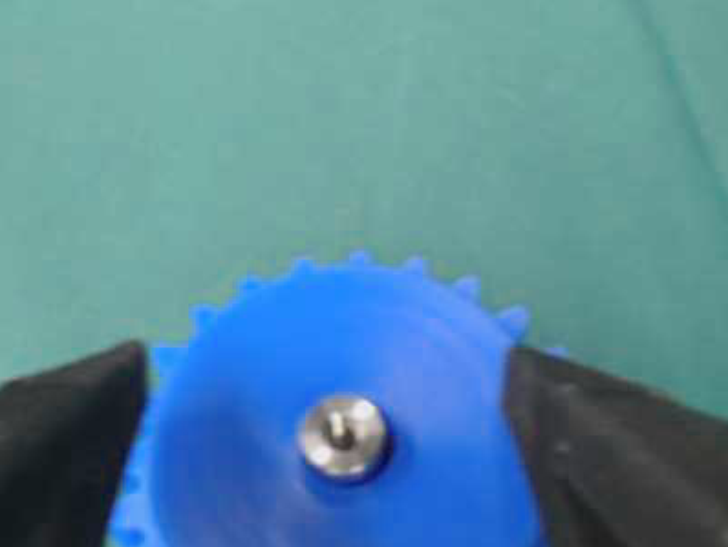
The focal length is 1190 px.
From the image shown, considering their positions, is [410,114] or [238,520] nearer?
[238,520]

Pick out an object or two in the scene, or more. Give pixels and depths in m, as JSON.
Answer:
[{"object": "blue gear", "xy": [335, 502], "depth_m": 0.162}, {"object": "pin", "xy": [346, 436], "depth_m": 0.162}]

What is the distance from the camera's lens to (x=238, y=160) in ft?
0.815

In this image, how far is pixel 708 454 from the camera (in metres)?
0.111

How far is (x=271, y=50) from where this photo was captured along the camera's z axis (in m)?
0.263

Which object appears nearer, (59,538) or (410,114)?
(59,538)

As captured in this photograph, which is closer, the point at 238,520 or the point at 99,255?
the point at 238,520

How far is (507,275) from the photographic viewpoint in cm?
23.2

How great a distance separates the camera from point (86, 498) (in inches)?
5.53

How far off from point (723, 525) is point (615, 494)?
26mm

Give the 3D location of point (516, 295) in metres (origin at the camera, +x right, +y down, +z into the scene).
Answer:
(0.029, 0.004, 0.230)

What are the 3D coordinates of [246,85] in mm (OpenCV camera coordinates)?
(-25, -41, 258)

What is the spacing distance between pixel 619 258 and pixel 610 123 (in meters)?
0.033

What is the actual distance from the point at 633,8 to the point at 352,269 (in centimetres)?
12.0

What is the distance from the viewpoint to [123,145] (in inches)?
9.90

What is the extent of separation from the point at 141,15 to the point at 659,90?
0.376ft

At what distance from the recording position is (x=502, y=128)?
0.819 feet

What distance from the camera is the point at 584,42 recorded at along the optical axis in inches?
10.25
